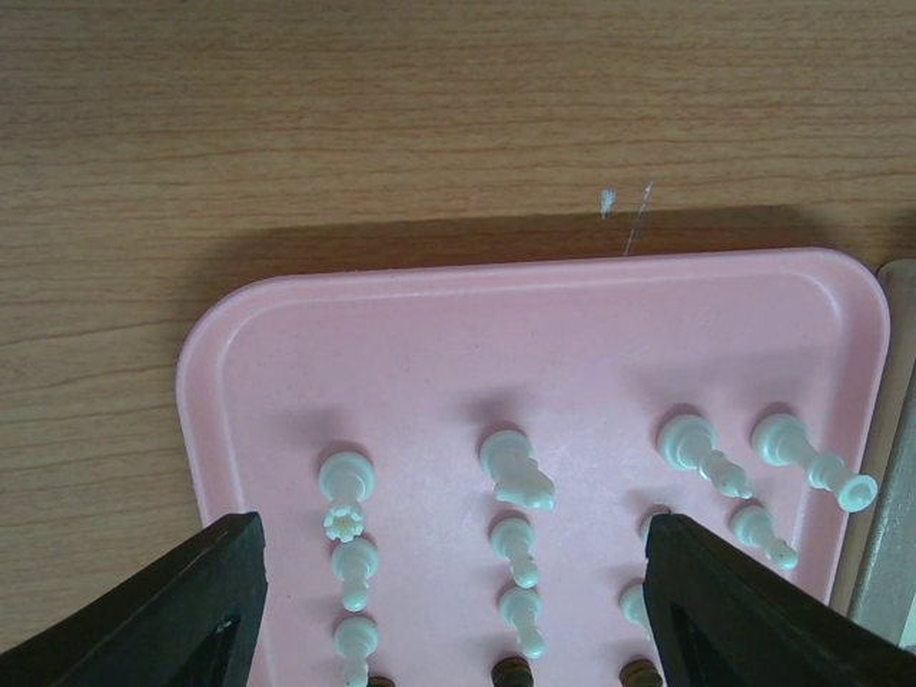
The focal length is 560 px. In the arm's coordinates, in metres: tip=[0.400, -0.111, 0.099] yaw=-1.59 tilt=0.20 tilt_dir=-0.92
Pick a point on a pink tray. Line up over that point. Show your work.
Pink tray: at (402, 365)
Going straight down, the gripper lands at: (413, 377)
Gap right in the image ≈ -0.003 m
Gap up in the image ≈ 0.004 m
Image right, in the arm's axes = (cos(yaw), sin(yaw)) = (cos(-1.59), sin(-1.59)) = (-0.019, -1.000)
Image up, in the arm's axes = (-sin(yaw), cos(yaw)) = (1.000, -0.019)
Move = gap right * image right + gap up * image up = -0.003 * (-0.019, -1.000) + 0.004 * (1.000, -0.019) = (0.004, 0.003) m
New position = tip + move = (0.400, -0.111) + (0.004, 0.003) = (0.404, -0.108) m
Length of the move = sqrt(0.004^2 + 0.003^2) = 0.005 m
Lined up already (within 0.02 m)? 0.005 < 0.02, so yes
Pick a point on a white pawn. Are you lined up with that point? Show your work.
White pawn: at (684, 444)
Going straight down, the gripper lands at: (413, 377)
Gap right in the image ≈ 0.090 m
Gap up in the image ≈ -0.026 m
Image right, in the arm's axes = (cos(yaw), sin(yaw)) = (cos(-1.59), sin(-1.59)) = (-0.019, -1.000)
Image up, in the arm's axes = (-sin(yaw), cos(yaw)) = (1.000, -0.019)
Move = gap right * image right + gap up * image up = 0.090 * (-0.019, -1.000) + (-0.026) * (1.000, -0.019) = (-0.028, -0.090) m
New position = tip + move = (0.400, -0.111) + (-0.028, -0.090) = (0.372, -0.201) m
Length of the move = sqrt((-0.028)^2 + (-0.090)^2) = 0.094 m
Lined up (within 0.02 m)? 0.094 >= 0.02, so no
